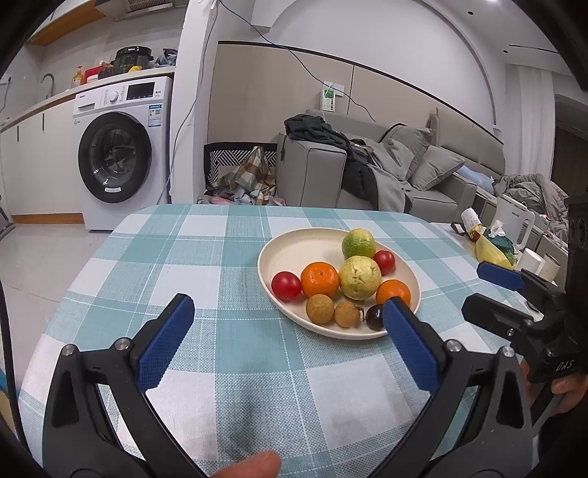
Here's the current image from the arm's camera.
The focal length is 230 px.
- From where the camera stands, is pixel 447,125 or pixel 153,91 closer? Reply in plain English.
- Pixel 153,91 is in front.
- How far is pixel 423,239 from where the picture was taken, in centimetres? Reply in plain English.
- Around 41.5 centimeters.
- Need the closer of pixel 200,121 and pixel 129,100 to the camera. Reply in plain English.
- It's pixel 129,100.
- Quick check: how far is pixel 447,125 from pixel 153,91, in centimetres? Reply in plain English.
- That's roughly 232.3 centimeters.
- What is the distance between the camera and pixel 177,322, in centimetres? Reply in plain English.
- Approximately 8.8 centimeters.
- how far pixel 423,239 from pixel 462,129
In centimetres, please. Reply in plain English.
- Best guess: 222.2 centimeters.
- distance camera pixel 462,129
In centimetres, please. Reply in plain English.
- It's about 163.7 centimeters away.
